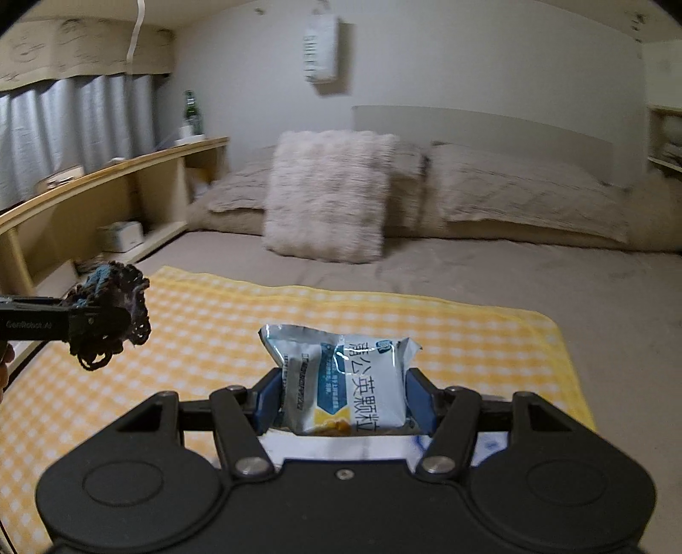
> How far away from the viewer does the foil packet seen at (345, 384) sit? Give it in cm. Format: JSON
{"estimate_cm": 13.2}
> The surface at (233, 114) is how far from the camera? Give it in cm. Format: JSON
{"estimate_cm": 115.1}
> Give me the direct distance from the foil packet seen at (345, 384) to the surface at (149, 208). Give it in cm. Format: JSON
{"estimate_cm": 126.9}
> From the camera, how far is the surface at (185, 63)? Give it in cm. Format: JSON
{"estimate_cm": 101.8}
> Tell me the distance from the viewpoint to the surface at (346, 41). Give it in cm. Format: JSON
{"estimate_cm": 93.3}
